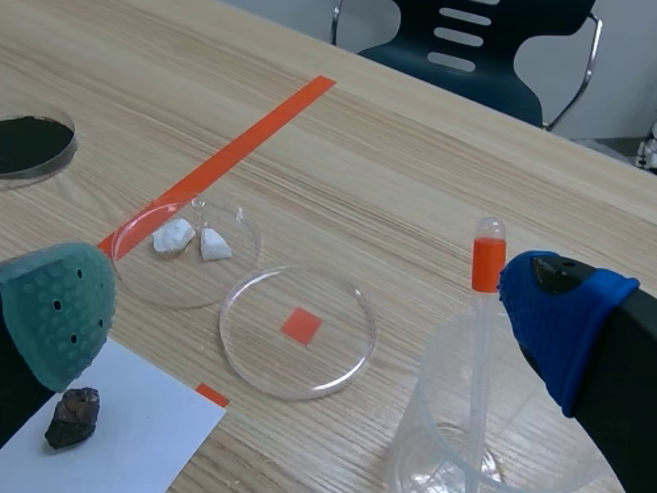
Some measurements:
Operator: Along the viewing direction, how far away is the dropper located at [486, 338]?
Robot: 0.201m
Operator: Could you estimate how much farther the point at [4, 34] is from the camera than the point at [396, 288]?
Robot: 0.150m
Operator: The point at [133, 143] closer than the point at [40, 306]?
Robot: no
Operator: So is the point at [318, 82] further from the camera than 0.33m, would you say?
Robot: yes
